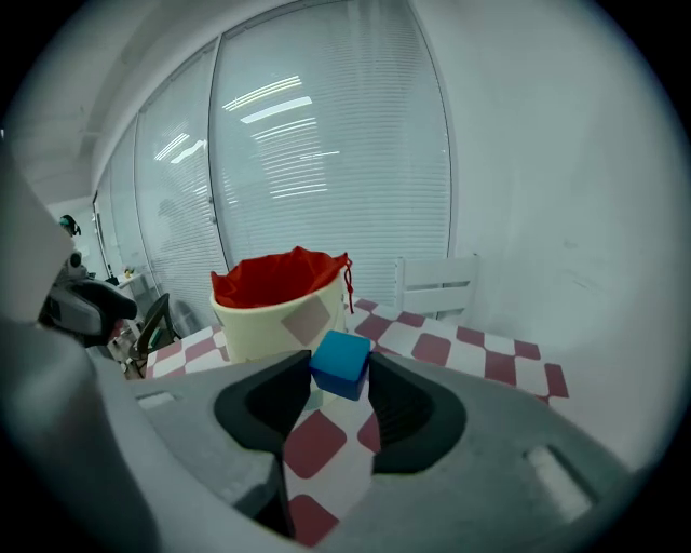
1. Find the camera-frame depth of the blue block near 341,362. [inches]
4.2 inches.
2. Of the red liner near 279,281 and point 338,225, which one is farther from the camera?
Point 338,225.
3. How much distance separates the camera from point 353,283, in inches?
28.4 inches.
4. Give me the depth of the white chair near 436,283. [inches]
24.1 inches.
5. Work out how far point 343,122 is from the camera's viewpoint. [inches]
19.1 inches.
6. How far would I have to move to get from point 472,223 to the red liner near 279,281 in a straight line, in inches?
27.5 inches.
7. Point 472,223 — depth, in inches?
20.6 inches.
